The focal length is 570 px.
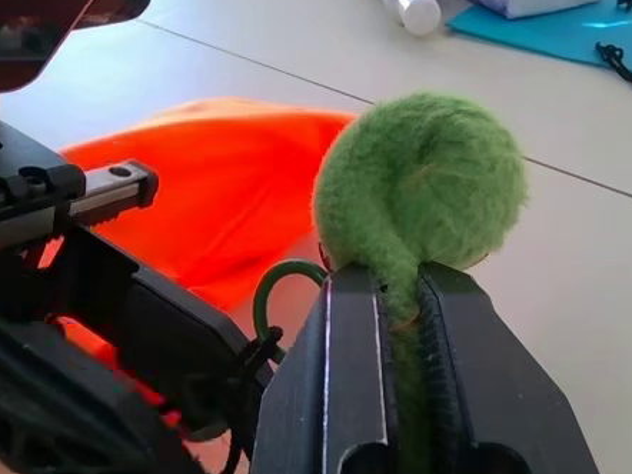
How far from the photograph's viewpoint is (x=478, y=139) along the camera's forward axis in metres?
0.095

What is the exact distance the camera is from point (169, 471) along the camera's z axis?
0.091 metres

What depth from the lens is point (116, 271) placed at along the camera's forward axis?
0.139 metres

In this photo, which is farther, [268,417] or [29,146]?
[29,146]

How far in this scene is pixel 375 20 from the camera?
1.453 feet

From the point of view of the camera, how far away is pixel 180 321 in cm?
13.0

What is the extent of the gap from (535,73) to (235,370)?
0.319 m

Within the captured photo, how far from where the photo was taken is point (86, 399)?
91mm

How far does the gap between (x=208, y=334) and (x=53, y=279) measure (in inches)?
1.76

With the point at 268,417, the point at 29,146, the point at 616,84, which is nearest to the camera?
the point at 268,417

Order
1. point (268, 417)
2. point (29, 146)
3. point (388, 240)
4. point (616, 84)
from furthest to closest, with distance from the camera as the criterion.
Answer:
point (616, 84)
point (29, 146)
point (388, 240)
point (268, 417)

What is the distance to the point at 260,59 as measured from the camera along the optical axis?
0.401m

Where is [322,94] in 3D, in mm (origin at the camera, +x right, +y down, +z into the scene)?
(4, -89, 355)

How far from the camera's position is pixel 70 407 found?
0.091 metres

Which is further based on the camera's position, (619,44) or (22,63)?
(619,44)

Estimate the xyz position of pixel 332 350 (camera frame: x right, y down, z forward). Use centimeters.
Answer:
(0.2, 1.4, 6.9)

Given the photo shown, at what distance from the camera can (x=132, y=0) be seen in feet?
0.411

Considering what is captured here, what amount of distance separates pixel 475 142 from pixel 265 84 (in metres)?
0.293

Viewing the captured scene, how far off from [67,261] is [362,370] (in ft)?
0.337

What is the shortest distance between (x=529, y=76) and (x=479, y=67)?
0.033 meters

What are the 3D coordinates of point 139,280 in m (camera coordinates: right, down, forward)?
(-0.042, 0.010, 0.135)
